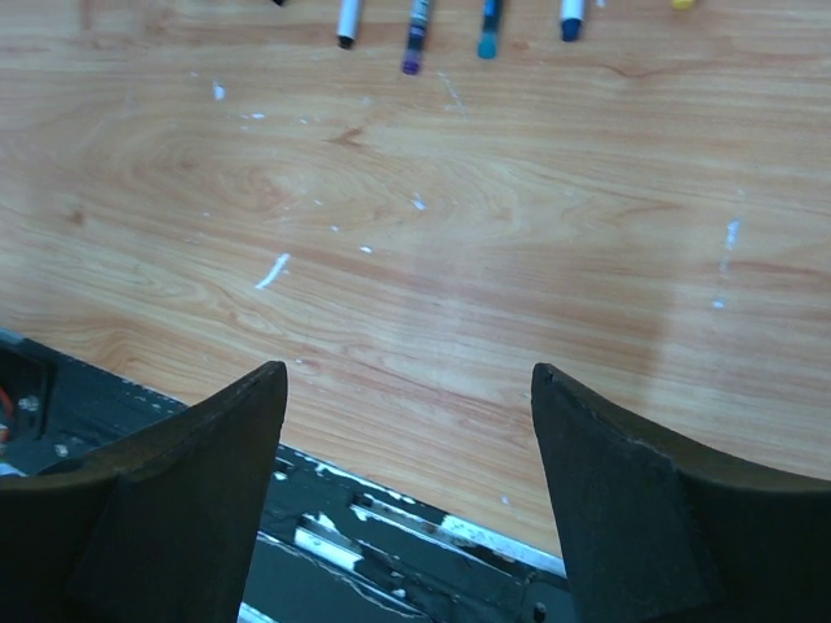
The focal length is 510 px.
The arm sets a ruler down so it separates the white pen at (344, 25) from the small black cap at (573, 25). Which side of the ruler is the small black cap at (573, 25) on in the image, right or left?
right
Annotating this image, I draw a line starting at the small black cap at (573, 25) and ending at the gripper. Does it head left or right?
left
